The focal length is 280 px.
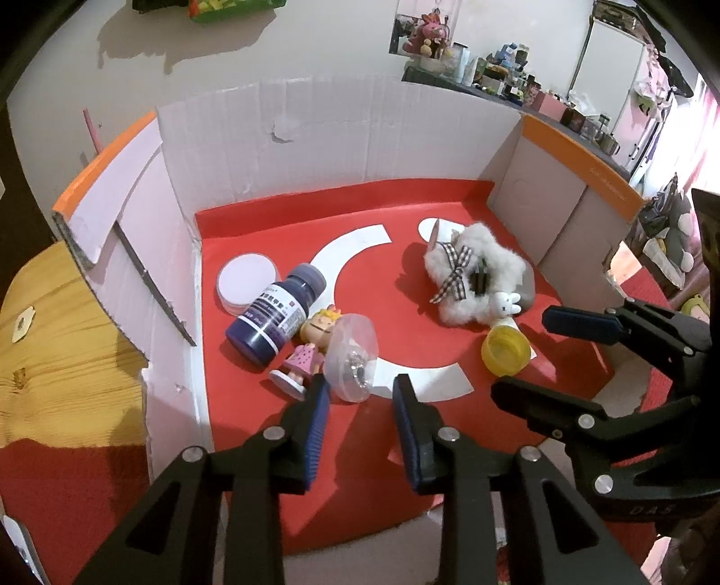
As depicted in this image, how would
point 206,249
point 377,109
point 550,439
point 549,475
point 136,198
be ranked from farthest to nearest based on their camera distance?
point 206,249, point 377,109, point 550,439, point 136,198, point 549,475

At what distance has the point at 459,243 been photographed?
5.96 inches

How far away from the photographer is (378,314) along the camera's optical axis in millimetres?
160

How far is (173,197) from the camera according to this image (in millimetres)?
133

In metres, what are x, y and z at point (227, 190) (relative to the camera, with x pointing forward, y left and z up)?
(0.154, 0.088, 0.080)

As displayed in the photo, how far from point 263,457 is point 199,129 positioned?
16.7 centimetres

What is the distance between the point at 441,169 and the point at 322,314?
0.16m

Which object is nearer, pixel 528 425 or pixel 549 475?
pixel 549 475

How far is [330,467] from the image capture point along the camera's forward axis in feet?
0.36

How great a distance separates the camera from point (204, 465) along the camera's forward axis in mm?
60

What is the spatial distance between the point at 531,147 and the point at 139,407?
0.34 meters

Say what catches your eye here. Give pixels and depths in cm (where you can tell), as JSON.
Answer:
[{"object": "cardboard box", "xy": [315, 148], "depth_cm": 15.7}, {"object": "doll figurine", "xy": [311, 346], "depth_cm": 12.9}, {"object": "clear capsule", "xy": [351, 351]}, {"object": "red mat", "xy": [246, 409], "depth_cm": 12.1}]

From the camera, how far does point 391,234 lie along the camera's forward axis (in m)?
0.20

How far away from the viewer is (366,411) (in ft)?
0.41

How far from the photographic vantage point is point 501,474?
2.46 inches

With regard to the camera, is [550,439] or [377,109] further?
[377,109]

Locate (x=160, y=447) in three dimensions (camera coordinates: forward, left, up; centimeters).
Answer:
(6.9, 7.1, -4.8)

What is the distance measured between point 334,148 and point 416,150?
0.208ft
